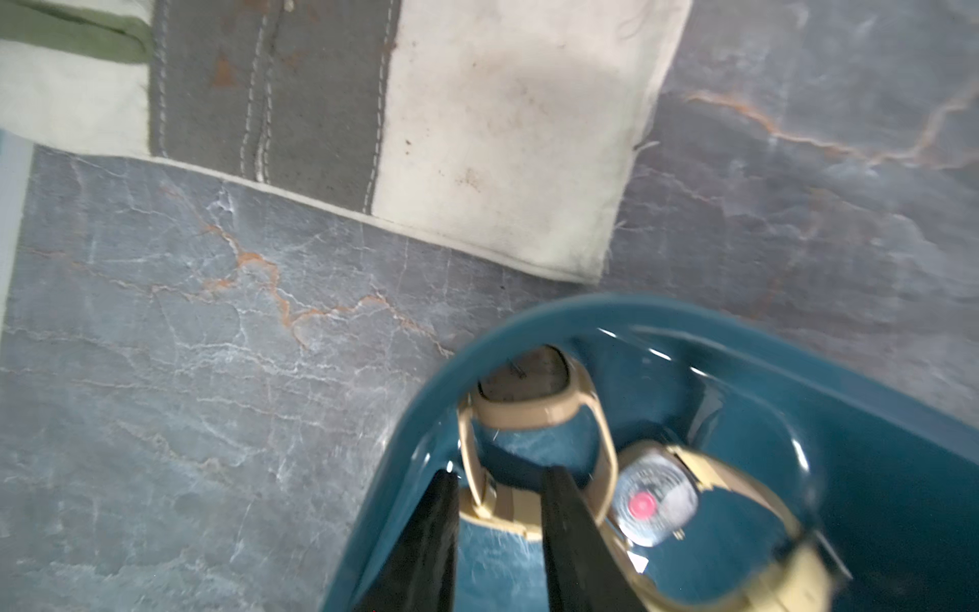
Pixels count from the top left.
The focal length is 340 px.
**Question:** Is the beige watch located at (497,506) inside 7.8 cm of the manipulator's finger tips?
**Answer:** Yes

